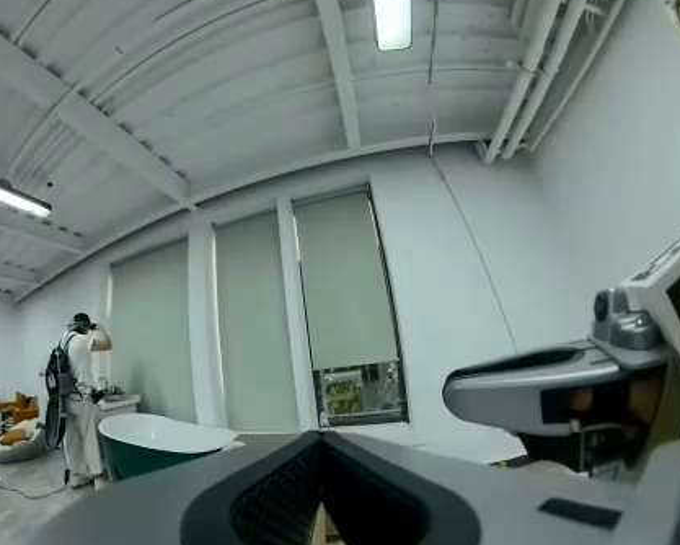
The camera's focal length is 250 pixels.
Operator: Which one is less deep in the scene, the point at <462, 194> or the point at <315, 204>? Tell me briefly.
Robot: The point at <462, 194>, it seems.
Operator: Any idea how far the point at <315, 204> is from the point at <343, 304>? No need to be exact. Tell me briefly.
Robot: My estimate is 3 feet.
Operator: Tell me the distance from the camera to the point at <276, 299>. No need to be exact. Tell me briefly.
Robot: It's roughly 7 feet from the lens.
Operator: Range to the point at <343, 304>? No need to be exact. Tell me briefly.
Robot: Roughly 7 feet.
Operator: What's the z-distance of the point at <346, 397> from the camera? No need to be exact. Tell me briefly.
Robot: It's about 6 feet away.
